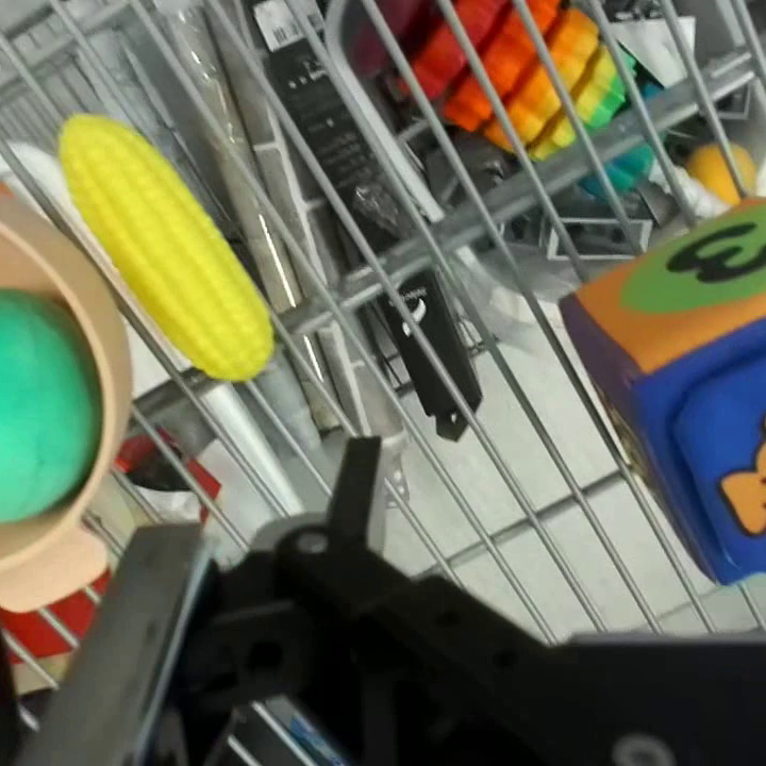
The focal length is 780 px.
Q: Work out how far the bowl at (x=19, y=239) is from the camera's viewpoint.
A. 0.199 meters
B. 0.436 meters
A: A
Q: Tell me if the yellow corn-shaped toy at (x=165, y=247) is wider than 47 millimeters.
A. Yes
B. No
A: B
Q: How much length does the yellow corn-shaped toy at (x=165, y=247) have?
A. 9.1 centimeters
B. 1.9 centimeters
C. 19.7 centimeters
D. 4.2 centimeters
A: A
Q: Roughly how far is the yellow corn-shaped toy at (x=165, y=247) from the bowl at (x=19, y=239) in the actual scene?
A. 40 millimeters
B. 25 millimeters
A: A
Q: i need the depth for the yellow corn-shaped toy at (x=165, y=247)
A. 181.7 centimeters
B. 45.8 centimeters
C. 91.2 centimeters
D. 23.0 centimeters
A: D
